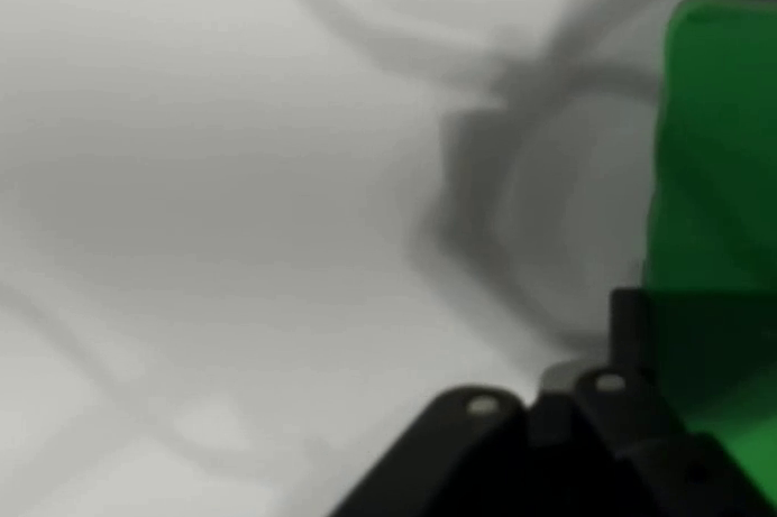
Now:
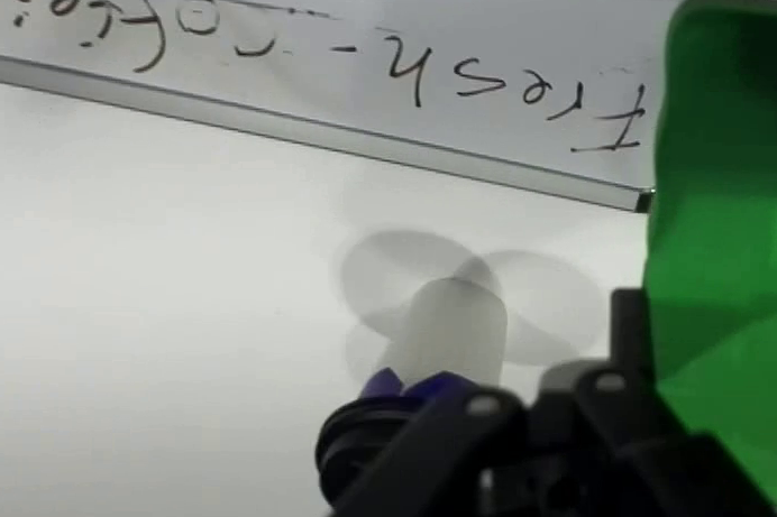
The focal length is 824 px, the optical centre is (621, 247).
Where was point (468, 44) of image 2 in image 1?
out of view
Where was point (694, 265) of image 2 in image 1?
moved
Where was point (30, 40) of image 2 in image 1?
out of view
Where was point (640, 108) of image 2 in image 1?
out of view
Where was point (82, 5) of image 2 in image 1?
out of view
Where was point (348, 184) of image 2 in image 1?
out of view
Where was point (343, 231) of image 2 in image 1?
out of view
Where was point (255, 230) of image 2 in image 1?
out of view
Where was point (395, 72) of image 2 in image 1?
out of view
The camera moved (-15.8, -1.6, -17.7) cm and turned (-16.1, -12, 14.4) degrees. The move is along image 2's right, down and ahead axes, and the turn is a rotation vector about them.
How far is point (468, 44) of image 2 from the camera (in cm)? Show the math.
Match in image 1: out of view, so can't triangulate
Estimated depth ≈ 32.1 cm
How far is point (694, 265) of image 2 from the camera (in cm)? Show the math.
Match in image 1: it moved, so can't triangulate
Estimated depth ≈ 15.3 cm
